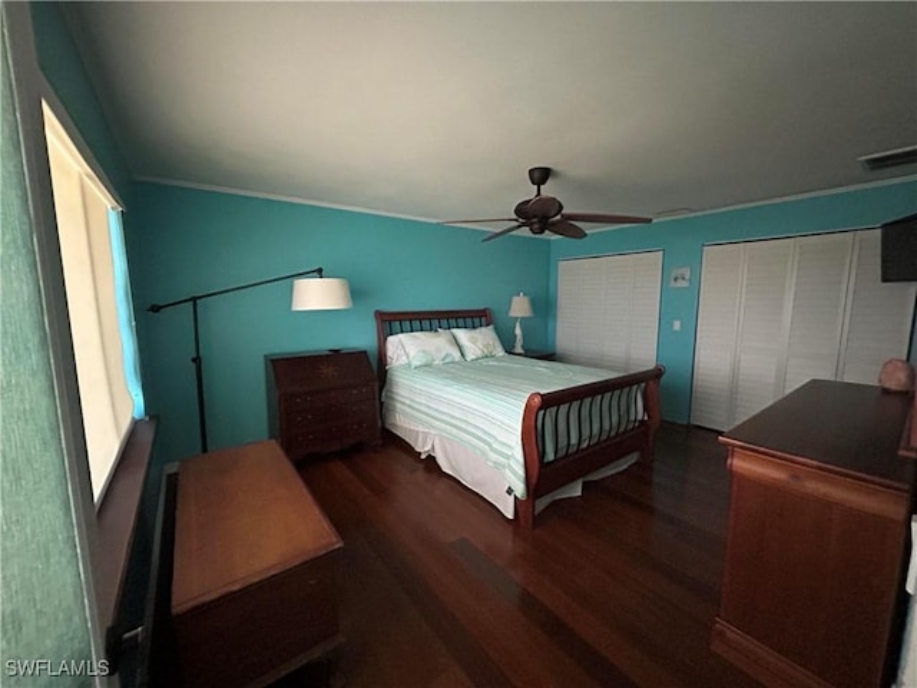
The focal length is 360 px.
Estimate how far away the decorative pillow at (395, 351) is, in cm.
360.0
